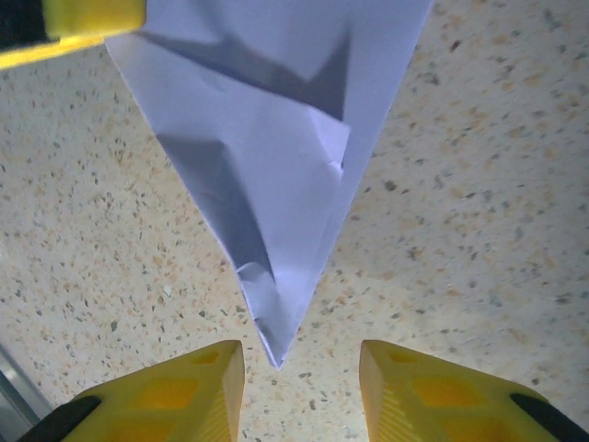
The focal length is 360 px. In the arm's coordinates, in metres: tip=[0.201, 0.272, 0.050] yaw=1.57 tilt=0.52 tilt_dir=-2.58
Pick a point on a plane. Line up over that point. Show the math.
Plane: at (268, 184)
Where the gripper would land: (334, 316)
Gap right in the image ≈ -0.024 m
Gap up in the image ≈ 0.048 m
Image right, in the arm's axes = (cos(yaw), sin(yaw)) = (cos(1.57), sin(1.57)) = (0.001, 1.000)
Image up, in the arm's axes = (-sin(yaw), cos(yaw)) = (-1.000, 0.001)
Move = gap right × image right + gap up × image up = -0.024 × (0.001, 1.000) + 0.048 × (-1.000, 0.001) = (-0.048, -0.024) m
New position = tip + move = (0.201, 0.272) + (-0.048, -0.024) = (0.153, 0.248) m
Length of the move = √((-0.048)² + (-0.024)²) = 0.054 m
Lined up before moving (within 0.02 m)? 0.054 ≥ 0.02, so no
